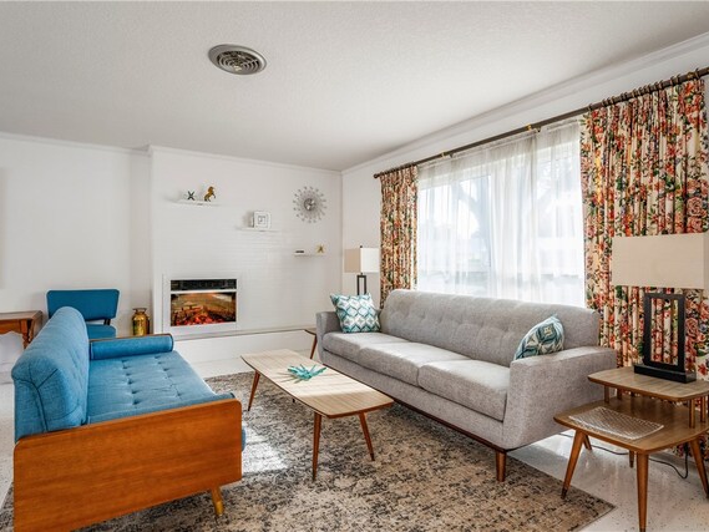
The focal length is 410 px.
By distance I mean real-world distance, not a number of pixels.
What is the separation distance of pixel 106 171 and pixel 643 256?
17.4ft

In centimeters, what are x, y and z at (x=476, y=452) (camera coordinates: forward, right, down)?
(262, 77, 118)

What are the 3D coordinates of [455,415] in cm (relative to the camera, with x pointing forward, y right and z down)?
(264, 64, 95)

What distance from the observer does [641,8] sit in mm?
2168

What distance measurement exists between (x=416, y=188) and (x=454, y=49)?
216 centimetres

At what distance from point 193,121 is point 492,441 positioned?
12.1 ft

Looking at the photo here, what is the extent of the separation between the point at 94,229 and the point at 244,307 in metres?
1.97

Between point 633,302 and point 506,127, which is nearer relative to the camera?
point 633,302

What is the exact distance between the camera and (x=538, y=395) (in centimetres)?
230

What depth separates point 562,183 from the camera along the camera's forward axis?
10.6ft

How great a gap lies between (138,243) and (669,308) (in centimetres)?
522

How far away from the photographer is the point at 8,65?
2.77 m

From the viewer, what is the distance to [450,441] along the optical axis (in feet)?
9.15

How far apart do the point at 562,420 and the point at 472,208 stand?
7.62 ft

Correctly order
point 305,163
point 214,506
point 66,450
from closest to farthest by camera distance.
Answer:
point 66,450
point 214,506
point 305,163

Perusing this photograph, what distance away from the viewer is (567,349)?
8.90 ft

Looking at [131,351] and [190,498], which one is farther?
[131,351]

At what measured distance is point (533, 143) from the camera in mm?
3440

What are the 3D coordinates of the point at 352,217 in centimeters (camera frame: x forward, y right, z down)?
(598, -4, -70)

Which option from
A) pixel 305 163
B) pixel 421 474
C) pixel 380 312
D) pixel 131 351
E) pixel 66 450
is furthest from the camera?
pixel 305 163

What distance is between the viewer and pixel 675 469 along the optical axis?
95.6 inches

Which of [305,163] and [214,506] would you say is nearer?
[214,506]

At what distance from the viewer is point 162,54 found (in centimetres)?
262
